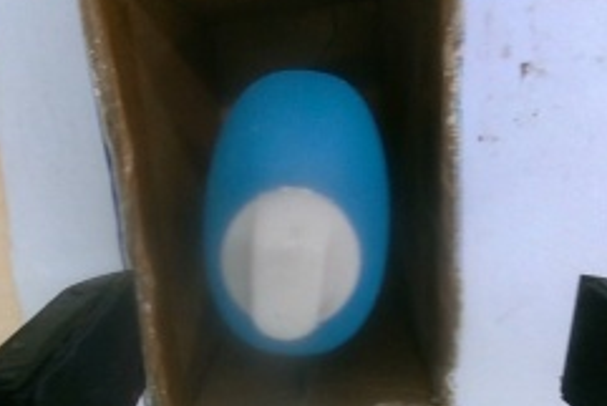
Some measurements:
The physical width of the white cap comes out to 3.2 cm.
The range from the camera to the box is 25.8 cm.
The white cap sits 12.2 cm from the camera.
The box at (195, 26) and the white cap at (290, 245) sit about 18.0 cm from each other.
